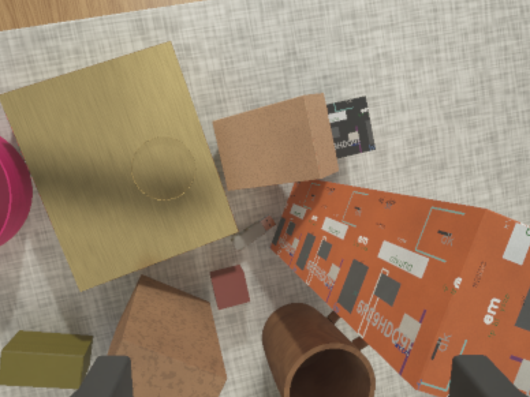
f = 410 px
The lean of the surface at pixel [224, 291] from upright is 90 deg.
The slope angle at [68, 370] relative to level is 0 deg.
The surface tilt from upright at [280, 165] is 43 deg.
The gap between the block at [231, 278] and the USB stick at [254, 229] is 15 millimeters.
